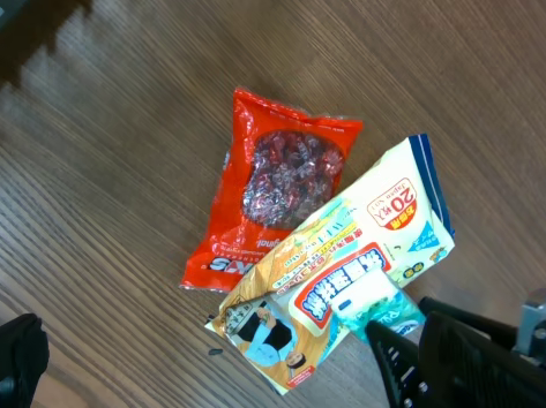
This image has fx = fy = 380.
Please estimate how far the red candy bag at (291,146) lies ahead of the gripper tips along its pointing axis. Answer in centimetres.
approximately 19.6 centimetres
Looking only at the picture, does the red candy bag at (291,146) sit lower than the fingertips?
no
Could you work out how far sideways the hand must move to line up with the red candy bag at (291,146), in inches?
1.7 inches right
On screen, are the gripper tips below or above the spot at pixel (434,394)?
above
